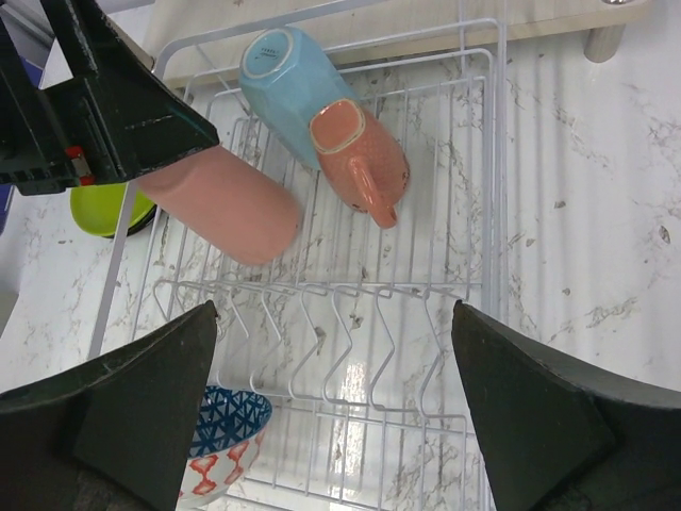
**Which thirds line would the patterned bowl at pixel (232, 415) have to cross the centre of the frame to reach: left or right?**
Right.

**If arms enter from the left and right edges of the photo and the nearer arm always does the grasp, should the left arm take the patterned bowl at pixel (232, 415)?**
Yes.

